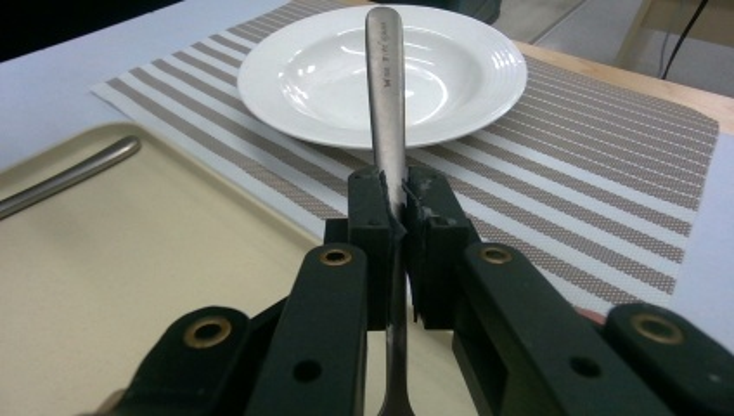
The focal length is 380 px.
depth at the fork at (386, 111) (cm) = 11
farther from viewpoint the point at (210, 84) vs the point at (717, 273) = point at (210, 84)
the point at (440, 247) depth from viewpoint (cm) = 8
distant one of the point at (528, 134), the point at (447, 35) = point at (447, 35)
the fork at (386, 111) → the point at (483, 172) length (cm) = 16
